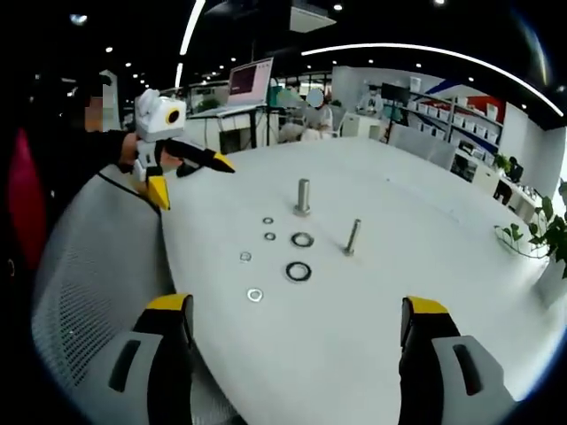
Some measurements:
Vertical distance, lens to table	0.20 m
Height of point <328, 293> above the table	0.00 m
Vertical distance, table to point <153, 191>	0.11 m
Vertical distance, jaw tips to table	0.08 m
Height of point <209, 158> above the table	0.11 m
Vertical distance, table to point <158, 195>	0.11 m
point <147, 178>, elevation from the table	0.13 m
